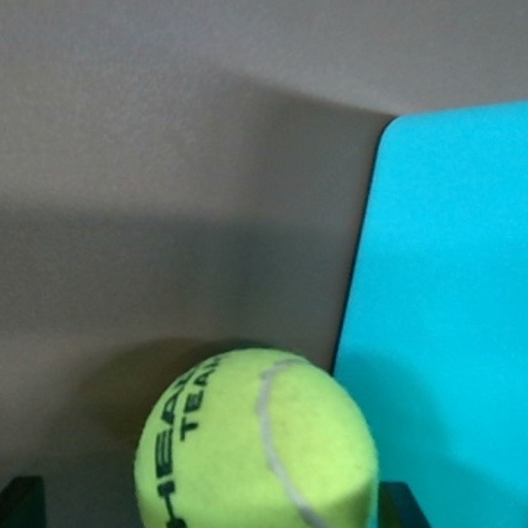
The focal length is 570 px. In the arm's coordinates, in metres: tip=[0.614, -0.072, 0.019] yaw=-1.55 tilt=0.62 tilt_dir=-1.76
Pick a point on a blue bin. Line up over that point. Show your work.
Blue bin: pixel (514, 299)
Going straight down, the gripper lands at: (215, 493)
Offset right in the picture ≈ 0.070 m
Offset up in the picture ≈ 0.057 m
Picture right, in the arm's axes = (cos(yaw), sin(yaw)) = (cos(-1.55), sin(-1.55)) = (0.021, -1.000)
Picture up, in the arm's axes = (-sin(yaw), cos(yaw)) = (1.000, 0.021)
Move = offset right · picture right + offset up · picture up = 0.070 · (0.021, -1.000) + 0.057 · (1.000, 0.021) = (0.058, -0.069) m
Goal = tip + move = (0.614, -0.072) + (0.058, -0.069) = (0.672, -0.141) m
Length of the move = √(0.058² + (-0.069)²) = 0.090 m
Already lined up (within 0.02 m)? 0.090 ≥ 0.02, so no
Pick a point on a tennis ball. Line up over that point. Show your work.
Tennis ball: pixel (255, 475)
Going straight down, the gripper lands at: (215, 493)
Offset right in the picture ≈ -0.006 m (as if seen from straight overhead; perspective puts the point's pixel right of the landing spot)
Offset up in the picture ≈ 0.022 m
Picture right, in the arm's axes = (cos(yaw), sin(yaw)) = (cos(-1.55), sin(-1.55)) = (0.021, -1.000)
Picture up, in the arm's axes = (-sin(yaw), cos(yaw)) = (1.000, 0.021)
Move = offset right · picture right + offset up · picture up = -0.006 · (0.021, -1.000) + 0.022 · (1.000, 0.021) = (0.022, 0.006) m
Goal = tip + move = (0.614, -0.072) + (0.022, 0.006) = (0.636, -0.066) m
Length of the move = √(0.022² + 0.006²) = 0.023 m
Already lined up (within 0.02 m)? 0.023 ≥ 0.02, so no
